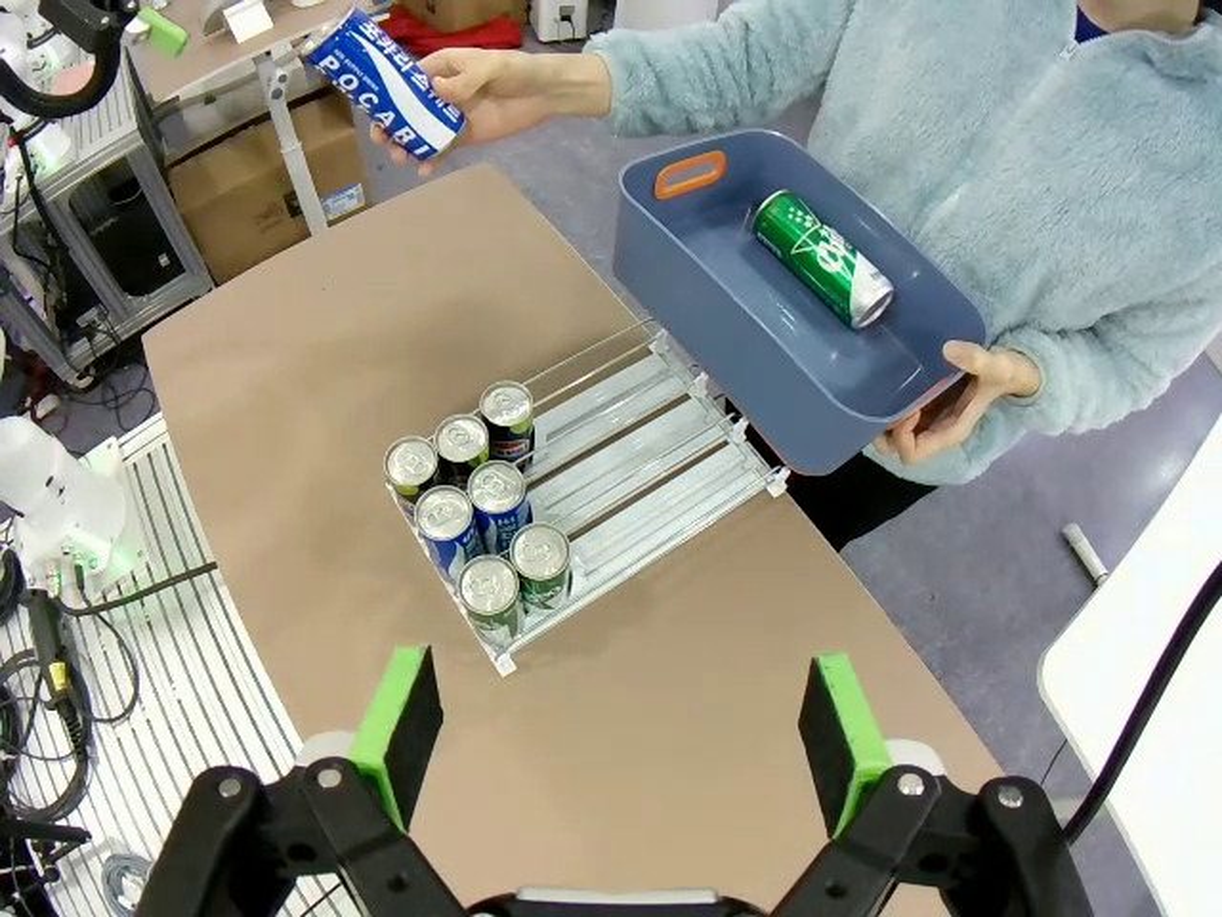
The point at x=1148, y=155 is 49.8 centimetres above the table.
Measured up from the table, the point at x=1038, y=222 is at 39.3 centimetres.
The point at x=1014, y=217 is 38.2 centimetres above the table.
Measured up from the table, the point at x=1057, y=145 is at 45.3 centimetres.
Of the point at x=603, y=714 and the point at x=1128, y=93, the point at x=603, y=714 is lower.
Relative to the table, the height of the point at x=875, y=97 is 37.5 centimetres.
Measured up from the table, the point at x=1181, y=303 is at 41.1 centimetres.
